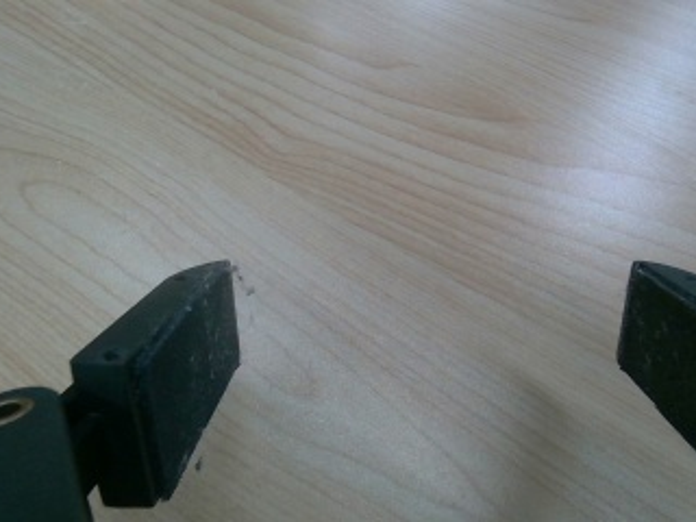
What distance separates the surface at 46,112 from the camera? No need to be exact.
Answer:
About 16 centimeters
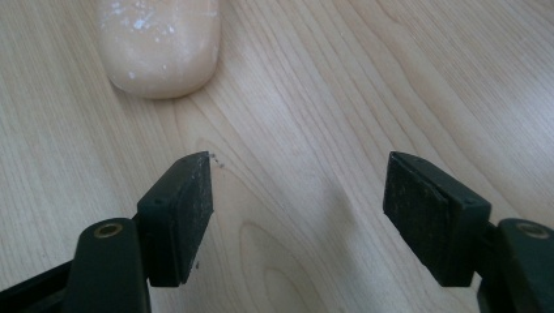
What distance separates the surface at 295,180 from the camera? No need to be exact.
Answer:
About 13 centimeters
